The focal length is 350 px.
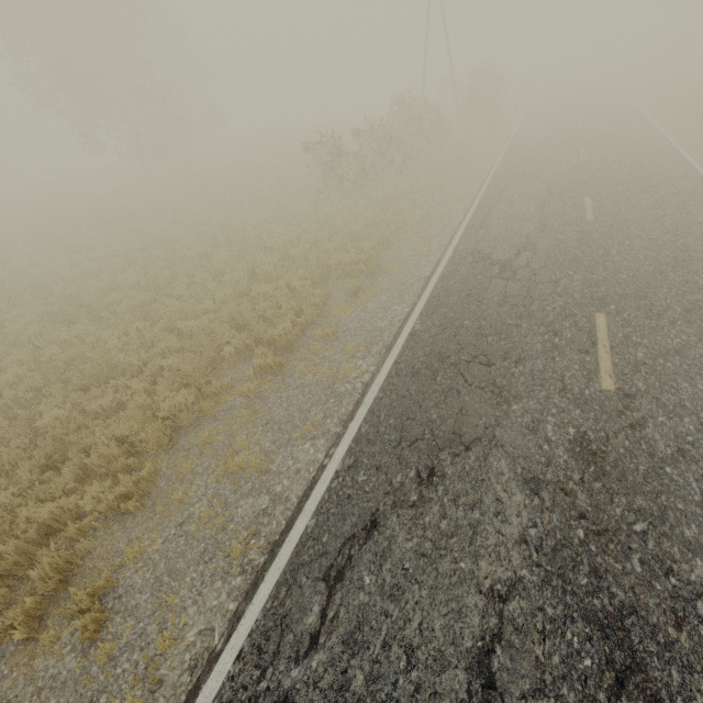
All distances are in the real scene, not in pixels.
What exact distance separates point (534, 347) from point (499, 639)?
471 cm

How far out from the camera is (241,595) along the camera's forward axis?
428 centimetres

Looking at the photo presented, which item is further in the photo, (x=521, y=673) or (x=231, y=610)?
(x=231, y=610)

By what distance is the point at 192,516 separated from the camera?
5238mm

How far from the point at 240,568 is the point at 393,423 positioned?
9.69 feet

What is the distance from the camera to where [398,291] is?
374 inches

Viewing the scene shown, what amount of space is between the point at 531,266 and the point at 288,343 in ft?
21.0

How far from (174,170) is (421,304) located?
3236 centimetres

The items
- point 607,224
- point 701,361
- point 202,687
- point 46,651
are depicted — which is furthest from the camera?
point 607,224

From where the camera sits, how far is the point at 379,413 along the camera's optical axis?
6020 millimetres

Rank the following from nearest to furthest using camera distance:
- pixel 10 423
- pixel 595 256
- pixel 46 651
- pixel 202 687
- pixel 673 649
1. pixel 673 649
2. pixel 202 687
3. pixel 46 651
4. pixel 10 423
5. pixel 595 256

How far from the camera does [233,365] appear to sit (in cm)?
813

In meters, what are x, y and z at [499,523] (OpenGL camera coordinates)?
(1.79, -2.08, -4.26)

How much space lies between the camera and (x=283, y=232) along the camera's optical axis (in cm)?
1400

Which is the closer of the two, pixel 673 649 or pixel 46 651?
pixel 673 649

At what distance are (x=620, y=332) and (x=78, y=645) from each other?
30.8 feet

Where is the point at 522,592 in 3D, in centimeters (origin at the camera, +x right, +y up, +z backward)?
(179, -253, -369)

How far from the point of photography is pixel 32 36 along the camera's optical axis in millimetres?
24922

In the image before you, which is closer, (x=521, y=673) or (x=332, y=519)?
(x=521, y=673)

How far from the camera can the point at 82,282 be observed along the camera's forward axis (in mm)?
13312
